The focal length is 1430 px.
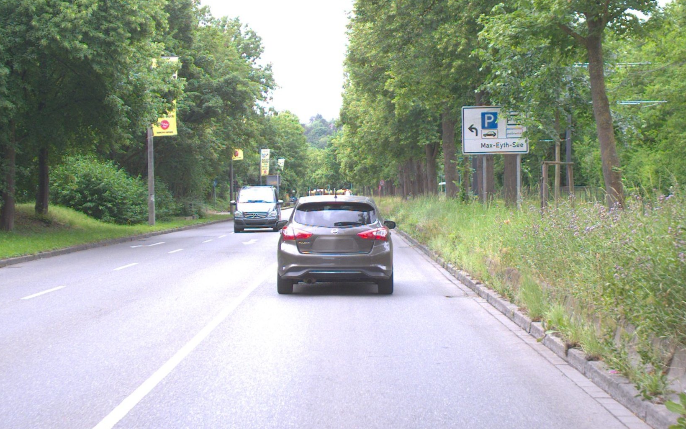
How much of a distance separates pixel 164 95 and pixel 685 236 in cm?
4338

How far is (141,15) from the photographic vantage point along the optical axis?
43.8 m

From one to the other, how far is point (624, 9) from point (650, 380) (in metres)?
15.6

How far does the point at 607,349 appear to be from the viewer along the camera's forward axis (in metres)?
12.1

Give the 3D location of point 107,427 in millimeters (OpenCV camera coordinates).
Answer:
(-1540, 1385, 9401)

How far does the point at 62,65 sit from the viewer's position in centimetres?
5282

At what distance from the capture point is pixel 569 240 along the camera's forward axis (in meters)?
18.0

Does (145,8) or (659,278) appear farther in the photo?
(145,8)

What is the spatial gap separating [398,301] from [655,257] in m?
9.26

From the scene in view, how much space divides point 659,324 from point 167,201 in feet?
181

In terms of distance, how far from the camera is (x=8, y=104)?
43682mm

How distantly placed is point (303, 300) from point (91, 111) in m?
30.1

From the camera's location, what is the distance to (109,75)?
47.9 m

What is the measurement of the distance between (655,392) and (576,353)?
296 centimetres

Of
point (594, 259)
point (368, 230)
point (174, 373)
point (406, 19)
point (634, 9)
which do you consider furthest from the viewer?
point (406, 19)

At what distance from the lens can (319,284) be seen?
68.6 ft

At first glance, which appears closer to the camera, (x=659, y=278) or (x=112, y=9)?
(x=659, y=278)

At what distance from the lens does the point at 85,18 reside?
42.6m

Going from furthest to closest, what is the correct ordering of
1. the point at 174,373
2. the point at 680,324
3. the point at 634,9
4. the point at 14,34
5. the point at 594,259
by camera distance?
the point at 14,34
the point at 634,9
the point at 594,259
the point at 174,373
the point at 680,324

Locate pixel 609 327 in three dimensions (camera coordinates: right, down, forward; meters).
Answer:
(2.33, 0.99, 12.53)

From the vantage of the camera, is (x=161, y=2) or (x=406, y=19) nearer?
(x=406, y=19)

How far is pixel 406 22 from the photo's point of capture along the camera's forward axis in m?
38.3

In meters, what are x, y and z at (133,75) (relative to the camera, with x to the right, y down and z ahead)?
(-6.56, -4.33, 44.91)
